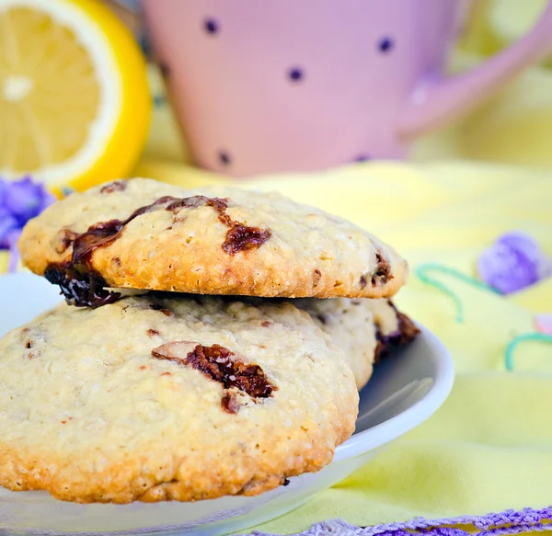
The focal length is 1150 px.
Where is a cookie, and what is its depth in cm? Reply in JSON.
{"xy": [204, 245], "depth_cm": 21.2}
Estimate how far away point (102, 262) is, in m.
0.217
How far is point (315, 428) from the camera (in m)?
0.197
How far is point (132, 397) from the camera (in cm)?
19.9
